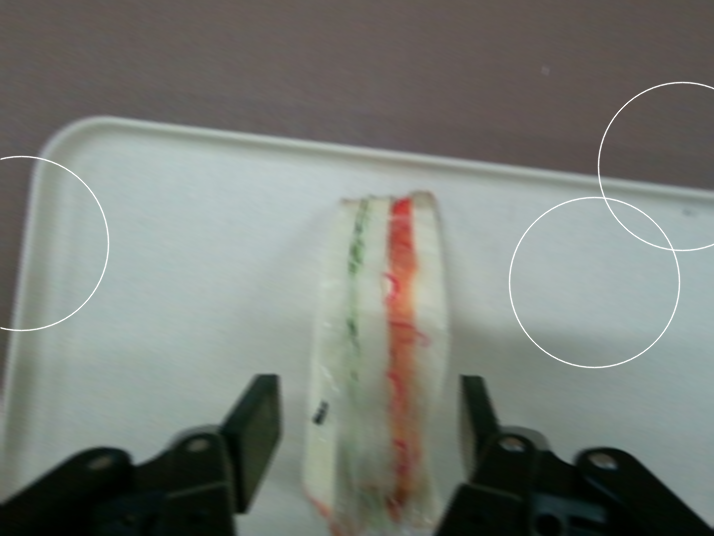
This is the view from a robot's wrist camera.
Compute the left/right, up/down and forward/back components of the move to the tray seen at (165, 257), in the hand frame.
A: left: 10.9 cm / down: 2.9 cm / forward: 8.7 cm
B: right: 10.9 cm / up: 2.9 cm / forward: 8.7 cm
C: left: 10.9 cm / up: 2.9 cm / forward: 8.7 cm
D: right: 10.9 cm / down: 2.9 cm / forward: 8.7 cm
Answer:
C
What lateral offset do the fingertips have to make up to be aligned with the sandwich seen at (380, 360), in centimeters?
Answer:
right: 0.1 cm
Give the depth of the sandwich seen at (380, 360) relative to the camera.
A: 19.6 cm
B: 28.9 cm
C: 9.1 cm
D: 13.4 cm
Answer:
A
